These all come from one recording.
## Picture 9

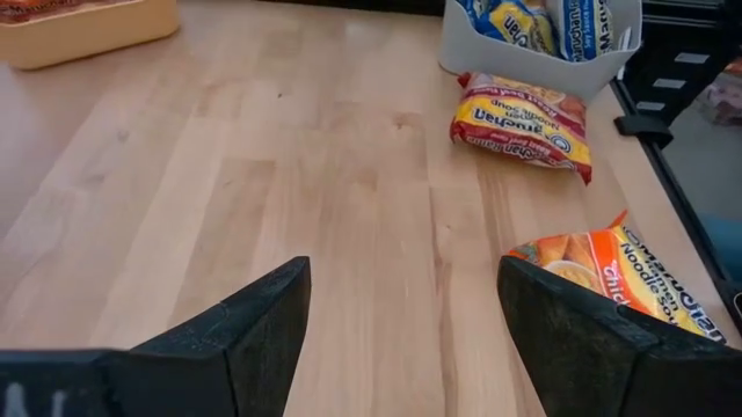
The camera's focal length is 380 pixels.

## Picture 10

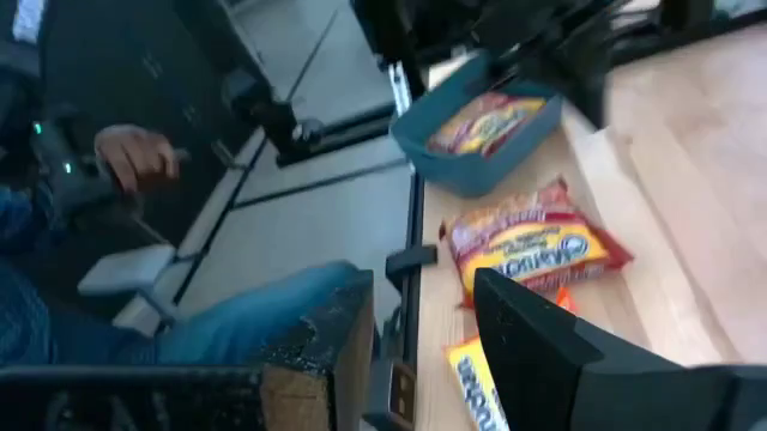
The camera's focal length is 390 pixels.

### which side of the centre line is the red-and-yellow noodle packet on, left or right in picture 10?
Right.

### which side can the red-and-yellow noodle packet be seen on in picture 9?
Right.

